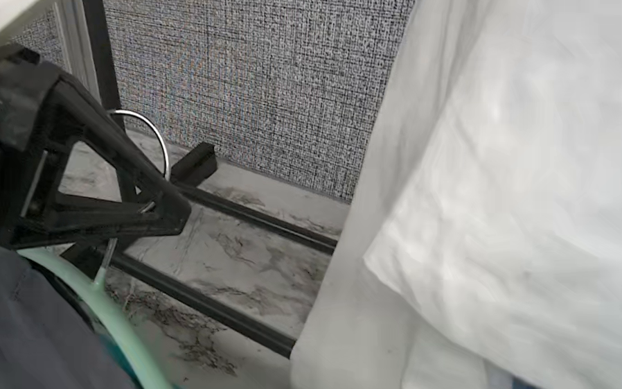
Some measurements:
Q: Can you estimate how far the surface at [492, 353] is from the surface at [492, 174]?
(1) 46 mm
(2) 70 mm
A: 1
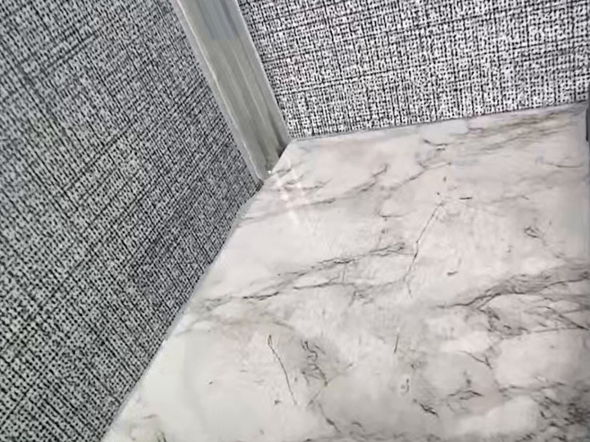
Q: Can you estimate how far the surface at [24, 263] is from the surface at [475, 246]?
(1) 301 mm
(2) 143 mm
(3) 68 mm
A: 1
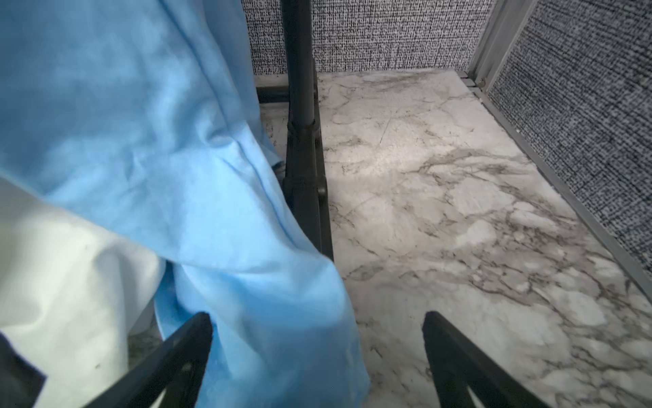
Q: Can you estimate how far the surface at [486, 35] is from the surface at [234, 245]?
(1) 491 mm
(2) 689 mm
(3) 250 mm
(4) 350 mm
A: 1
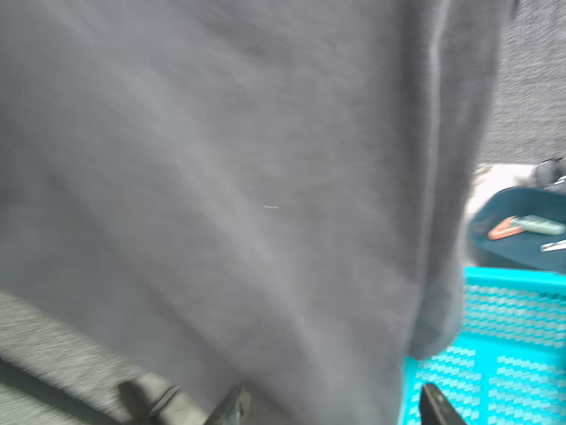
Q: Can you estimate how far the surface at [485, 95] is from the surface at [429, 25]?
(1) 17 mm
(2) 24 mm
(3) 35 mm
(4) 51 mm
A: 3
